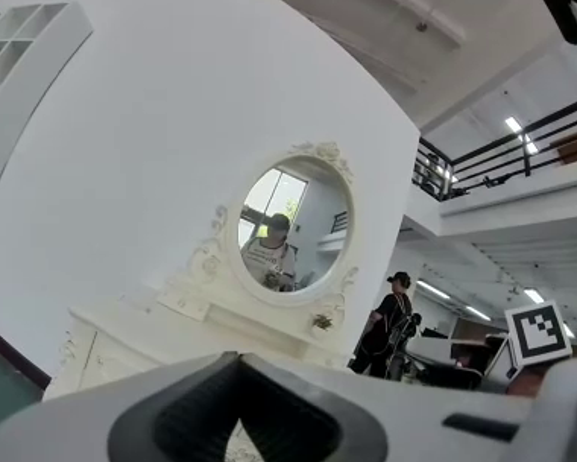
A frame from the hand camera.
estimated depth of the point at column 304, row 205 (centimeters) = 96.1
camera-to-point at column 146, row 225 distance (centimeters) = 77.3
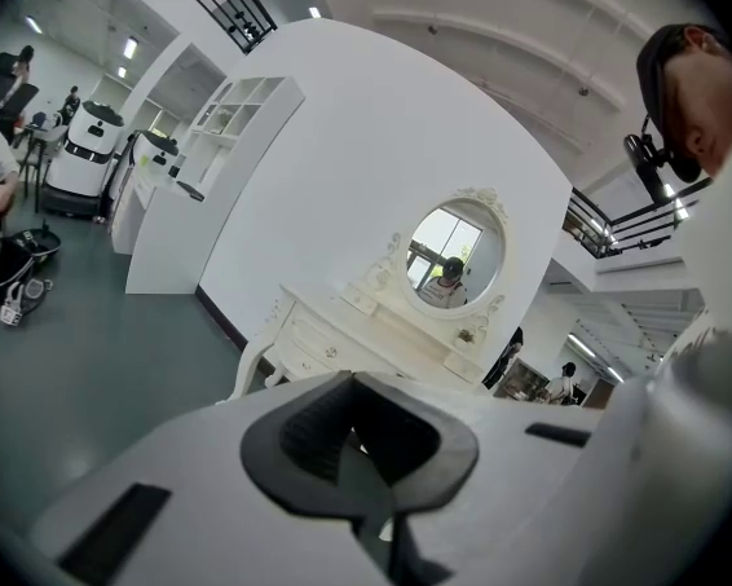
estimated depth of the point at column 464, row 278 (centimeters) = 90.6
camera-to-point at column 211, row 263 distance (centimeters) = 126.5
